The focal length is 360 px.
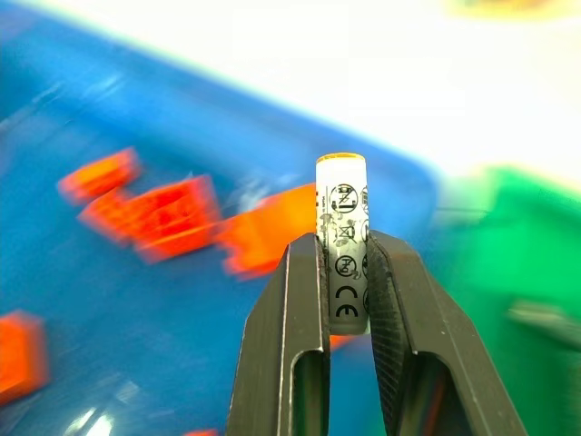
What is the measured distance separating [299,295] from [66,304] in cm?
14.6

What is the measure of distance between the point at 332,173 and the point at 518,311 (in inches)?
5.39

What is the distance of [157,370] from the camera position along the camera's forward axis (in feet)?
0.51

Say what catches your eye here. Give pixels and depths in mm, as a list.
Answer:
- battery [341, 209]: 93 mm

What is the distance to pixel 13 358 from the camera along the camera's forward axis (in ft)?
0.48

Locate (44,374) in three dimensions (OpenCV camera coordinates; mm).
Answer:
(-102, 66, 150)

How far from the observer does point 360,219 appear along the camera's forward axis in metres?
0.09

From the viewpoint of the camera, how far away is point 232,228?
17.7 centimetres

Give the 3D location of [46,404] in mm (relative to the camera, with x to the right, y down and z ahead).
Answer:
(-98, 76, 145)

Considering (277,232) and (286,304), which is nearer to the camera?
(286,304)

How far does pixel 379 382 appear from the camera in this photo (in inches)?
2.90

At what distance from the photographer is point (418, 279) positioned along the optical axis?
7.0 centimetres

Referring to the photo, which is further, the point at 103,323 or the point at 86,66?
the point at 86,66

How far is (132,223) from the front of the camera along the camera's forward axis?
0.18 metres

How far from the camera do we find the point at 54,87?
0.23 meters

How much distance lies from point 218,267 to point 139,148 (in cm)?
9.1

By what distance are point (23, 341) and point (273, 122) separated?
16.7 centimetres

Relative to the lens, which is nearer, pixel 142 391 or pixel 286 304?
pixel 286 304
